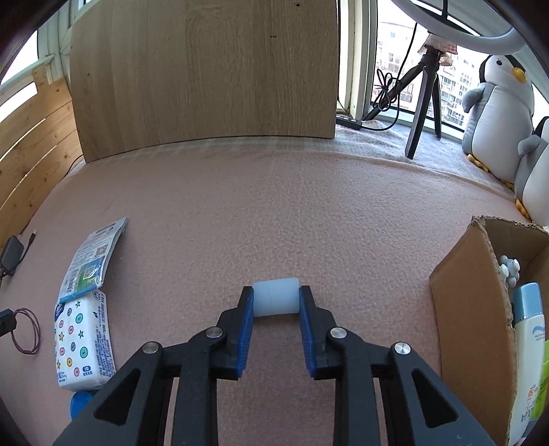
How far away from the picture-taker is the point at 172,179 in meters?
0.224

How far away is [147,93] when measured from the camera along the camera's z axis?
0.239m

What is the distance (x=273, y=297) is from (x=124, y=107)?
40.7 cm

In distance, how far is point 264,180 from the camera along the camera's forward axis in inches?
8.13

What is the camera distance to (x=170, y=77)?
22.3 cm

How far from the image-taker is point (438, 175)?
212 mm

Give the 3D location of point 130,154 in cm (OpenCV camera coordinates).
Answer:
(-26.9, -15.3, 30.1)

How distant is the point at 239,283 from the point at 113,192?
23.6 cm

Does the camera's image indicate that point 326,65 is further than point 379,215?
Yes

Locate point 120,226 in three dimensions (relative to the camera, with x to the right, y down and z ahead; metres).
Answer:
(-0.151, -0.011, 0.166)

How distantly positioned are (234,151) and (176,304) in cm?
20.1

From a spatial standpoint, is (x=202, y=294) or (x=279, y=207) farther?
(x=279, y=207)

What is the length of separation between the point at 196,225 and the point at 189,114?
8.35 inches

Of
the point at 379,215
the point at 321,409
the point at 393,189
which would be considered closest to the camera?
the point at 321,409

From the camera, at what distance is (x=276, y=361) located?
10.4cm

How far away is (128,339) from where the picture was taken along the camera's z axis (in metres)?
0.109

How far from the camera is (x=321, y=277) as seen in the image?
0.447 ft

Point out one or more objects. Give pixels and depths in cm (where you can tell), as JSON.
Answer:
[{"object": "tripod", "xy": [425, 89], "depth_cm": 18.8}, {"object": "wooden board", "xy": [206, 75], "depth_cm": 22.4}, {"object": "white plastic cylinder", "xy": [276, 297], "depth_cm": 11.9}, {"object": "sunscreen bottle", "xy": [527, 343]}, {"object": "cardboard box", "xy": [470, 309]}]
